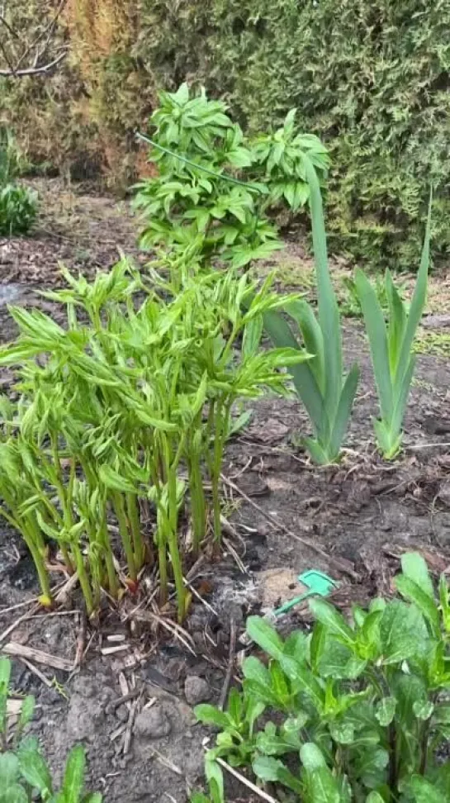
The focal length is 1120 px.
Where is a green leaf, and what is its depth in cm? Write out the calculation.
Location: (325, 296)
Edges: (305, 157), (333, 417)
Apparent size = √((333 - 305)² + (417 - 157)²) = 262 px
Actual size ≈ 38.2 cm
Distance = focal length · actual size / apparent size = 1120 · 38.2 / 262 = 163.3 cm
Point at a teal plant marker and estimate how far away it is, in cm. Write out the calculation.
Location: (313, 587)
Edges: (274, 612), (331, 577)
Apparent size = √((331 - 274)² + (612 - 577)²) = 67 px
Actual size ≈ 8.9 cm
Distance = focal length · actual size / apparent size = 1120 · 8.9 / 67 = 148.8 cm
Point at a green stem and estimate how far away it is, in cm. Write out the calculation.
Location: (175, 547)
Edges: (170, 472), (182, 621)
Apparent size = √((182 - 170)² + (621 - 472)²) = 149 px
Actual size ≈ 17.9 cm
Distance = focal length · actual size / apparent size = 1120 · 17.9 / 149 = 134.6 cm
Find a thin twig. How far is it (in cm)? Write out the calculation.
Location: (288, 532)
Edges: (220, 477), (357, 578)
Apparent size = √((357 - 220)² + (578 - 477)²) = 170 px
Actual size ≈ 23.8 cm
Distance = focal length · actual size / apparent size = 1120 · 23.8 / 170 = 156.8 cm
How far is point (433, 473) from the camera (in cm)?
171.0
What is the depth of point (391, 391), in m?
1.69
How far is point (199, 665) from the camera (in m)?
1.38
